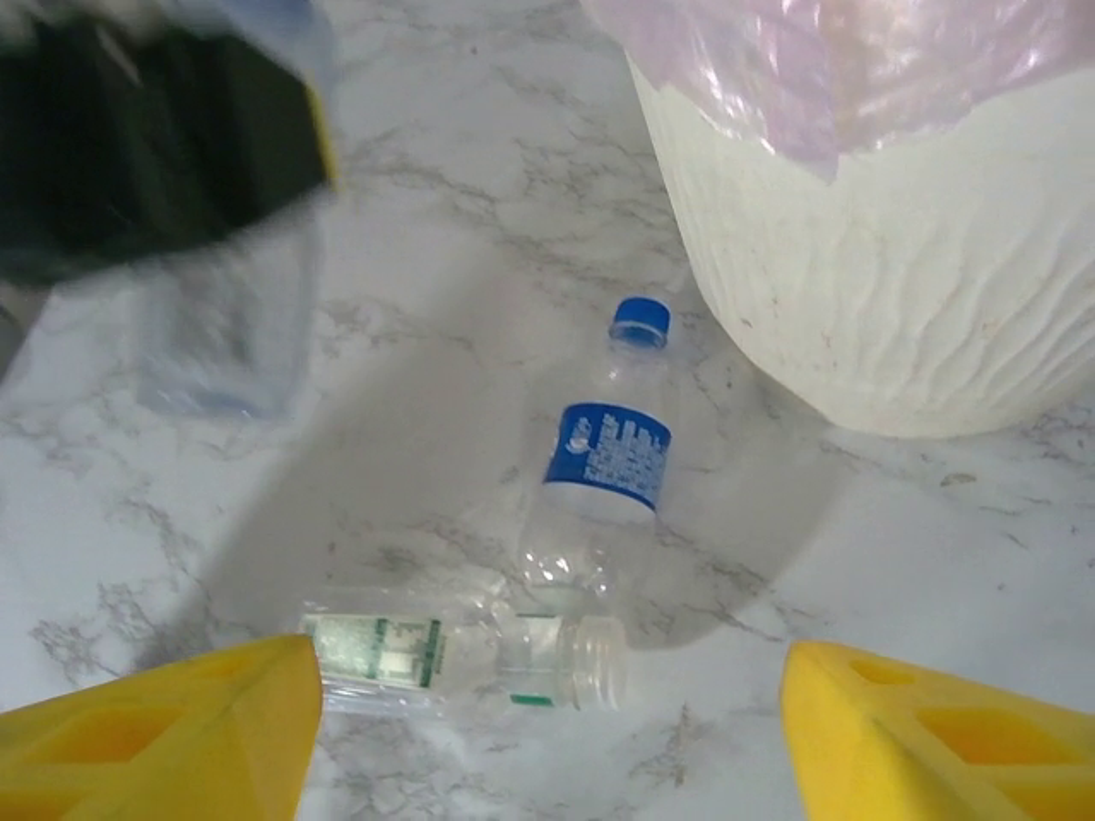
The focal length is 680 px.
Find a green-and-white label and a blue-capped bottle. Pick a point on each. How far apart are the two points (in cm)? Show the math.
Green-and-white label: pixel (385, 650), depth ≈ 30.1 cm
Blue-capped bottle: pixel (594, 503), depth ≈ 32.0 cm
Gap in the image plane ≈ 11.4 cm
Depth gap = 32.0 − 30.1 = 1.9 cm
Straight-line distance = √(gap in the image plane² + depth gap²) = √(11.4² + 1.9²) = 11.6 cm
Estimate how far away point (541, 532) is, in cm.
36.4
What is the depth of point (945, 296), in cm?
20.0
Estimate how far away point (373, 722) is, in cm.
35.1
